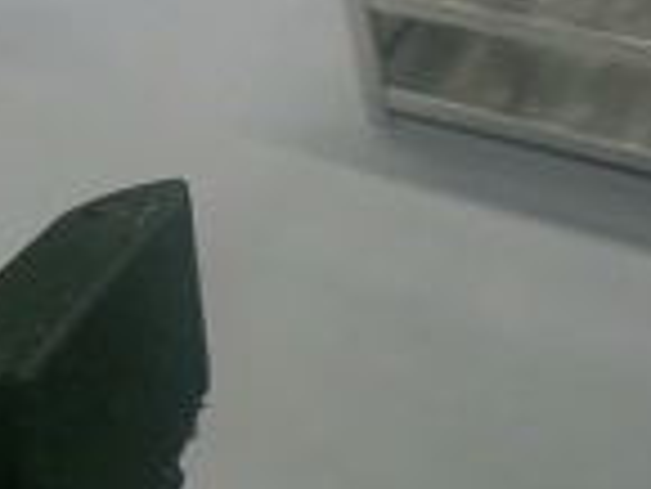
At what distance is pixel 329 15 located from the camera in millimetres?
290

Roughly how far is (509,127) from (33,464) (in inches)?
7.02

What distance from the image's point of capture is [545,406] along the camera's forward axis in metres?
0.191

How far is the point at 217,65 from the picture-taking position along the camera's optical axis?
283mm

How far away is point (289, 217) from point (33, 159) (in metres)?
0.075

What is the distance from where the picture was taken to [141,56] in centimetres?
29.1

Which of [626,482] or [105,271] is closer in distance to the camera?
[105,271]

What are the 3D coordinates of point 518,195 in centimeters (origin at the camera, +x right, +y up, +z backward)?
(4.6, 1.2, -23.0)

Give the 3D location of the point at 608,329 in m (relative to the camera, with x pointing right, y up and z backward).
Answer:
(0.060, -0.018, -0.200)

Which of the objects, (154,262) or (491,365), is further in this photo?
(491,365)

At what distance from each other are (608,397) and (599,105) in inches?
2.81

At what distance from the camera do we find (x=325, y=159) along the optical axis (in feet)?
0.820

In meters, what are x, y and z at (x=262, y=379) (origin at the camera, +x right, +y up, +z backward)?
(-0.012, -0.028, -0.209)

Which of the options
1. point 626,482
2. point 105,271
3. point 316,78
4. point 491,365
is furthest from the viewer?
point 316,78

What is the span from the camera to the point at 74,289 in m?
0.081

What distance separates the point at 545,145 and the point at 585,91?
0.017 meters

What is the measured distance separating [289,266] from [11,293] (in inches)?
5.80

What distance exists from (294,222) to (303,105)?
0.141 ft

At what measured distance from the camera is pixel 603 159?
0.744 feet

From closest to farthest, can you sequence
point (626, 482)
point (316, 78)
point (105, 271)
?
1. point (105, 271)
2. point (626, 482)
3. point (316, 78)

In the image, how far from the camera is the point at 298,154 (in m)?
0.252

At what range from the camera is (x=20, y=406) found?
0.071 m

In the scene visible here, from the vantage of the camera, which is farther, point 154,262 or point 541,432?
point 541,432
